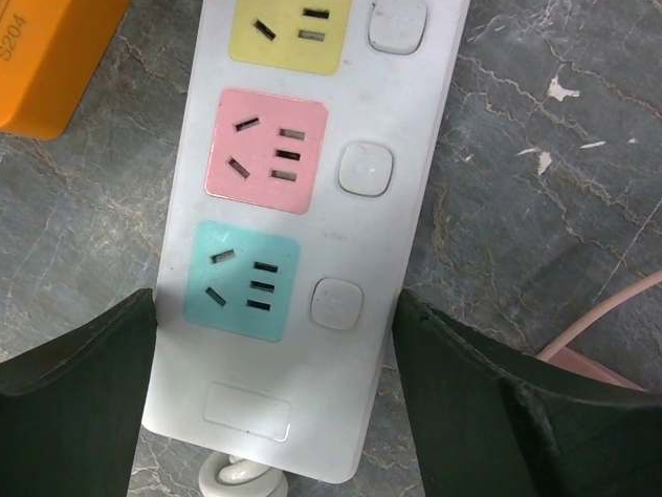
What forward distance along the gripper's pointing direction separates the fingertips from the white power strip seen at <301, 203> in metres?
0.017 m.
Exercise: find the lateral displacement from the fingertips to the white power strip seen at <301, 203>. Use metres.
Right: 0.008 m.
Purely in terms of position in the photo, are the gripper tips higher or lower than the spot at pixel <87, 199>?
Lower.
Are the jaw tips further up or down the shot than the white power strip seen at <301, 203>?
Down.
